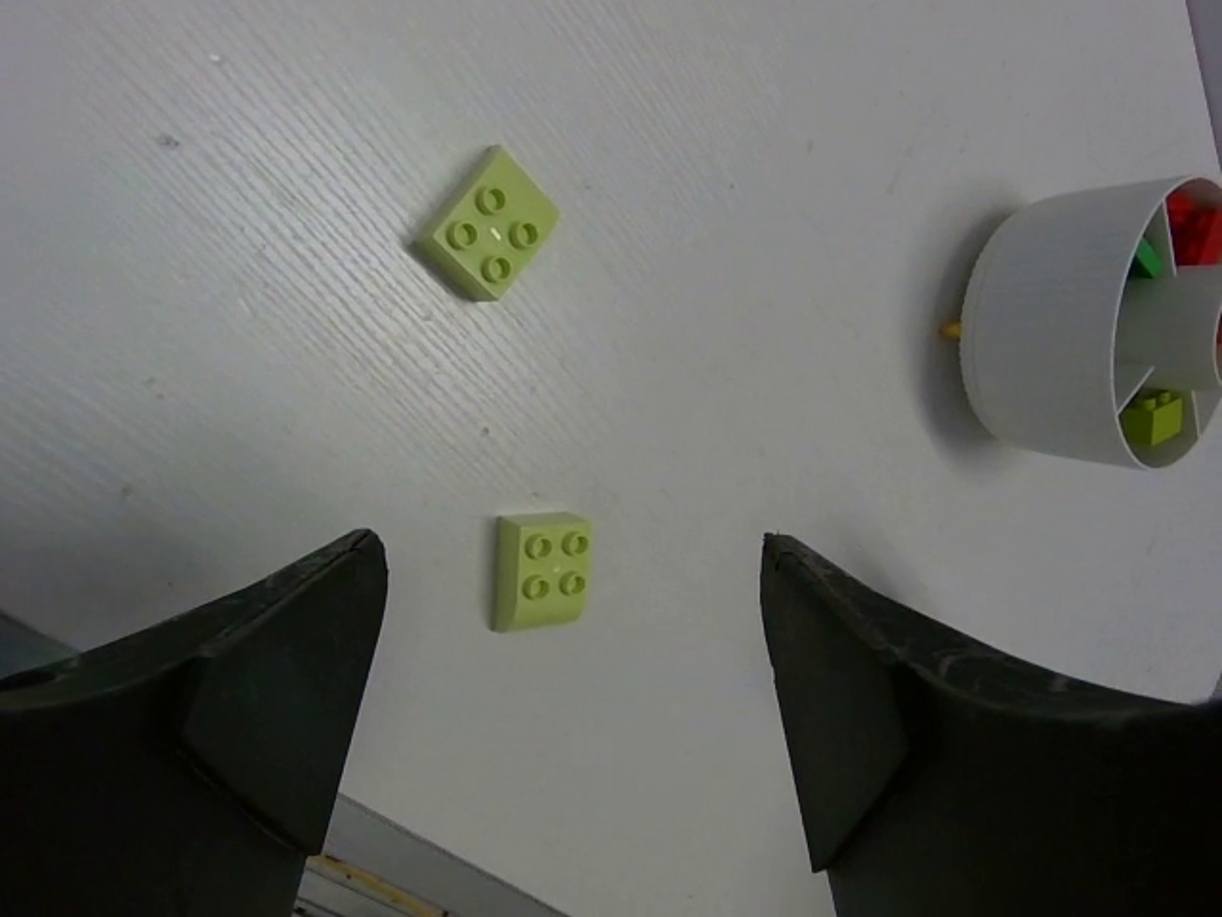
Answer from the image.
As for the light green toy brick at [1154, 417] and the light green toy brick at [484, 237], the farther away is the light green toy brick at [1154, 417].
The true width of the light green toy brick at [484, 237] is 33 mm.
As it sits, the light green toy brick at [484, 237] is 22 mm tall.
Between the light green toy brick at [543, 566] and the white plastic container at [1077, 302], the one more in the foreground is the light green toy brick.
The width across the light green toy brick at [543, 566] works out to 36 mm.
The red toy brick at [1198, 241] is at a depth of 386 mm.
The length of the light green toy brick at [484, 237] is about 46 mm.
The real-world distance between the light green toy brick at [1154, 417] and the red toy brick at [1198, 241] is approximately 94 mm.
